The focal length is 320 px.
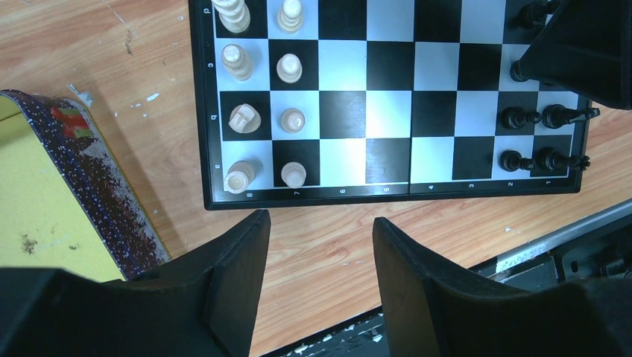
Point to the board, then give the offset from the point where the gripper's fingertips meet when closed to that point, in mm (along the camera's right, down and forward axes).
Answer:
(388, 111), offset (46, -66, 69)

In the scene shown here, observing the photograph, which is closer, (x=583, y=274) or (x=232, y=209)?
(x=232, y=209)

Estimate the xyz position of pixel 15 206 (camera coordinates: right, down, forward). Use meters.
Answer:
(-0.201, 0.016, 0.209)

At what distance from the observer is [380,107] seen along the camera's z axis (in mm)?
217

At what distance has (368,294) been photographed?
0.26 m

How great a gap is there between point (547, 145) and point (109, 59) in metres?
0.31

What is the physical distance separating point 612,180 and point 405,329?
0.29 meters

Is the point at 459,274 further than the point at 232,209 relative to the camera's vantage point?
No

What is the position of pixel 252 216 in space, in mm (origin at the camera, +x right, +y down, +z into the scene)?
(-29, 15, 134)

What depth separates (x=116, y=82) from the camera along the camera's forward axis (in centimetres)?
20.8

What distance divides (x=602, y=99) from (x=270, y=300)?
9.46 inches

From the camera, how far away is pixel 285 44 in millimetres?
202

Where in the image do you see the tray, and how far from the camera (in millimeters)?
(112, 193), 195 millimeters

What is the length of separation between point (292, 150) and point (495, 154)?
0.15 meters

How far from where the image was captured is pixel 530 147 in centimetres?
23.7

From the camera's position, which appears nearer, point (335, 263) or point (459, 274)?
point (459, 274)

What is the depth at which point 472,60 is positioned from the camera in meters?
0.22

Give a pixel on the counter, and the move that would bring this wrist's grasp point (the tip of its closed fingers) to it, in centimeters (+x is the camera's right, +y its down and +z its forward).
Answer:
[447,231], offset (10.2, 2.2, 10.9)

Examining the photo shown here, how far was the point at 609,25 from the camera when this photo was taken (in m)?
0.15

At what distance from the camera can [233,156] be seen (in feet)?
0.69
